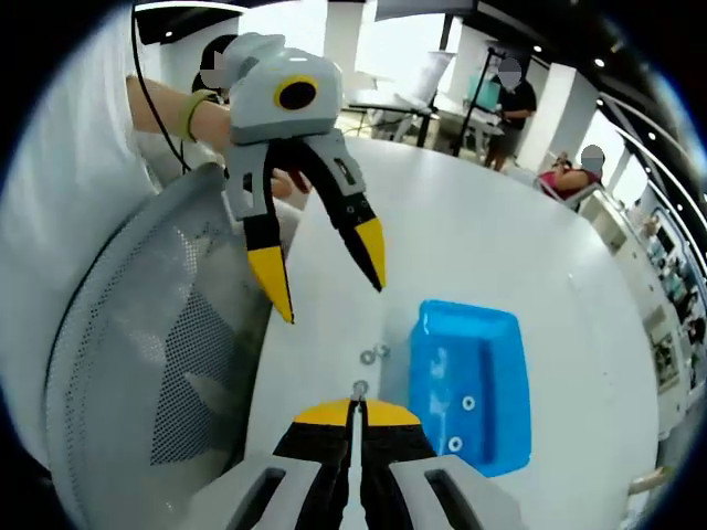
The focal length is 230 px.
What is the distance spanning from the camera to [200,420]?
0.527 ft

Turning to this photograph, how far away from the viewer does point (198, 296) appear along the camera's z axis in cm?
19.5

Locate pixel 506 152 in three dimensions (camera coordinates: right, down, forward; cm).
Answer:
(160.1, -140.8, 180.2)

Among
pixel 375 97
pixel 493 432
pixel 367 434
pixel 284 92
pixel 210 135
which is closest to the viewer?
pixel 367 434

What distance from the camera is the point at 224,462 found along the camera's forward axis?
0.160 metres

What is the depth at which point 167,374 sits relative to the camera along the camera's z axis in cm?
14.8

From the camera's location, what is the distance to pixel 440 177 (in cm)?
49.5

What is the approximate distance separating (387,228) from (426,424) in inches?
11.01

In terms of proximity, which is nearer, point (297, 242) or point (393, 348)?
point (393, 348)

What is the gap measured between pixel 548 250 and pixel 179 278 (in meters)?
0.663

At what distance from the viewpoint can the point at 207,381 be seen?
18.4cm

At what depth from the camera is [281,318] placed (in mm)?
247

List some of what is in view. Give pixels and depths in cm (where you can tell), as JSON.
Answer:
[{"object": "container", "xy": [486, 341], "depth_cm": 24.8}, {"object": "tweezers", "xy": [354, 425]}, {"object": "washer", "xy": [360, 389]}]

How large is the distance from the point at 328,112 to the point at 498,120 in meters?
2.409

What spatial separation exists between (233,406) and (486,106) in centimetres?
217.7

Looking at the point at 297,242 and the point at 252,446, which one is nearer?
the point at 252,446

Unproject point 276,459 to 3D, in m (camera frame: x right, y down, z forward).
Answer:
(-0.023, 0.050, 0.050)

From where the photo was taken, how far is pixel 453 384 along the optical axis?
0.719 ft
